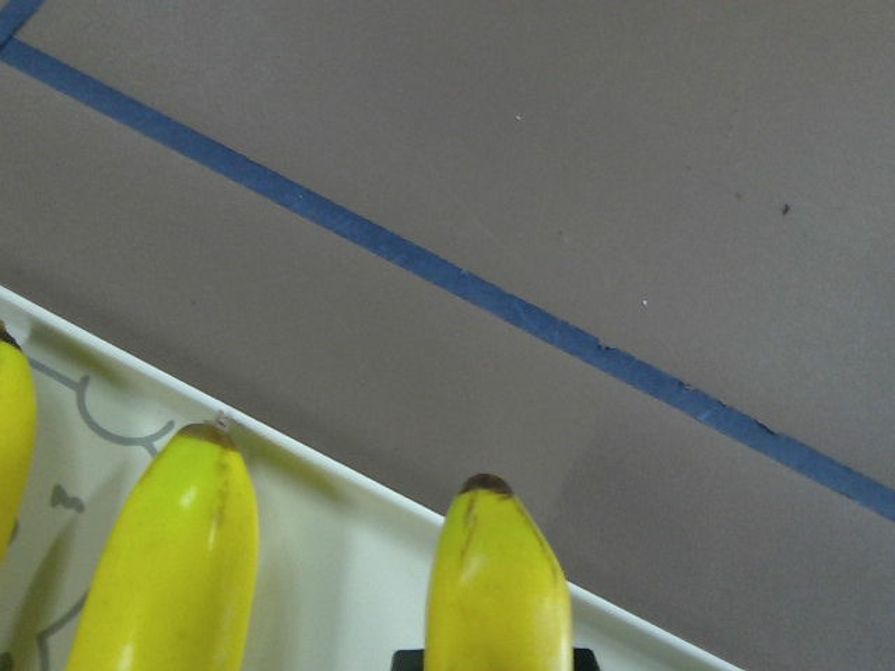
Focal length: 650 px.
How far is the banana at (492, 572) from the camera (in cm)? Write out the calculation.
Real size ≈ 3.0 cm
Edge pixels: (431, 572), (562, 572)
Size in the image = 562 − 431 = 131 px
Depth = focal length × real size ÷ size in the image = 650 × 3.0 ÷ 131 = 14.9 cm
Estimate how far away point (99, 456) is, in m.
0.192
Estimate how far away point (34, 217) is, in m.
0.210
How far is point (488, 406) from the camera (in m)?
0.213
